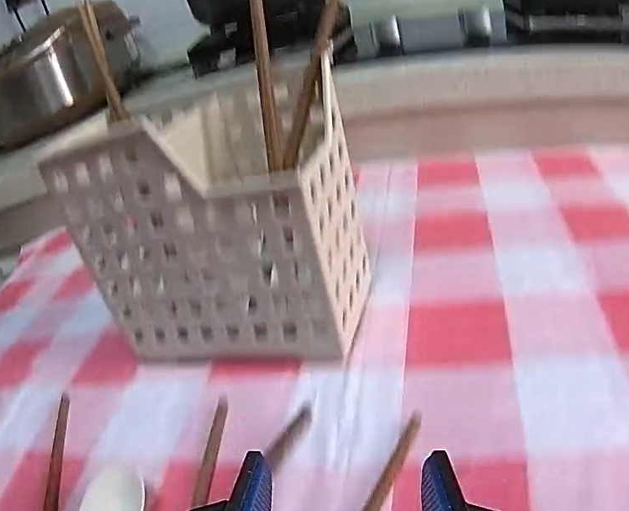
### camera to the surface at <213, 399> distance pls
It's roughly 27.2 cm from the lens.

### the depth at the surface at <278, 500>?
Somewhere near 20.4 cm.

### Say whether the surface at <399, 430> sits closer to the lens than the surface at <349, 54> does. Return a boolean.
True

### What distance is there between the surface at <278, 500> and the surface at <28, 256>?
Approximately 57.2 cm.

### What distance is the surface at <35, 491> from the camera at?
About 23.9 cm from the camera.

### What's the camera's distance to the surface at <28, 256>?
It's 62.6 cm away.

